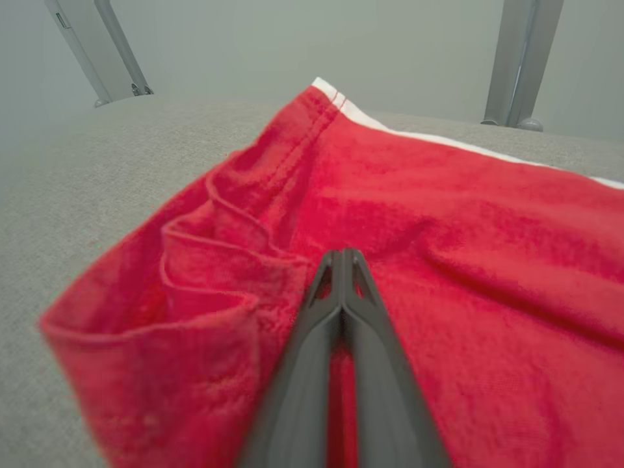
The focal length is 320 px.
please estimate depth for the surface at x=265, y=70 Maybe 68.8 centimeters.
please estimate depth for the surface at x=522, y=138 Maybe 25.9 centimeters.
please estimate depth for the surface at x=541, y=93 Maybe 45.5 centimeters.
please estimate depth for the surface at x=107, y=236 Maybe 23.2 centimeters.
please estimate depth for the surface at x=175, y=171 Maybe 29.2 centimeters.
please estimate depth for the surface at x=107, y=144 Maybe 37.7 centimeters.
